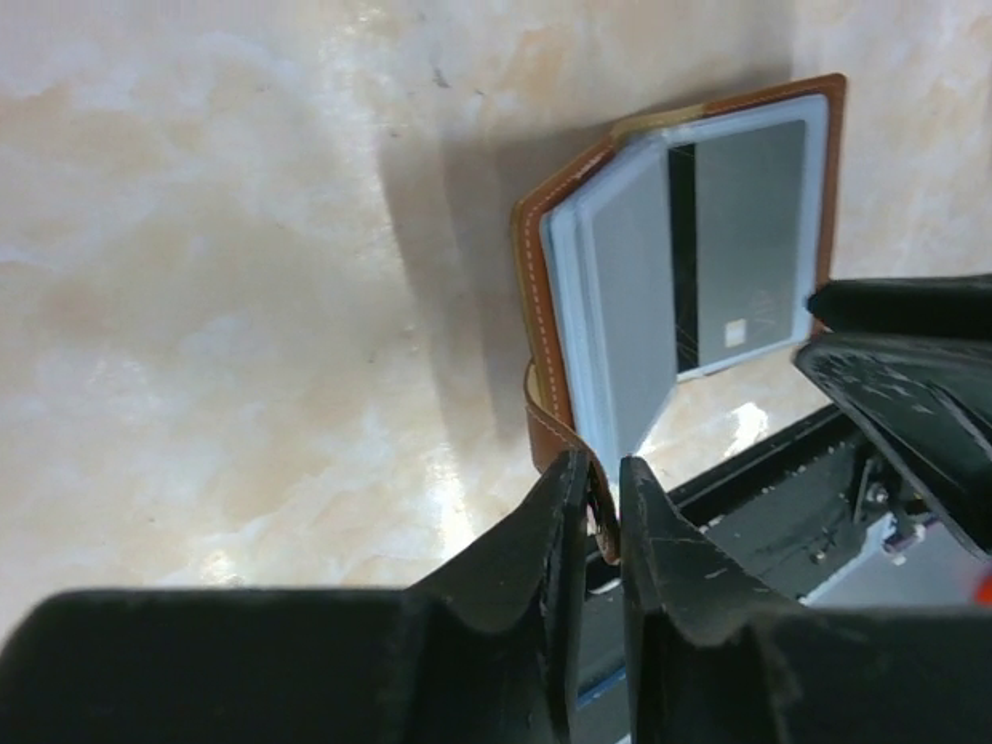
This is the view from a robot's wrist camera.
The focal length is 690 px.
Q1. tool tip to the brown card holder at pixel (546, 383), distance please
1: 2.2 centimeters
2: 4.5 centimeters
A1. 2

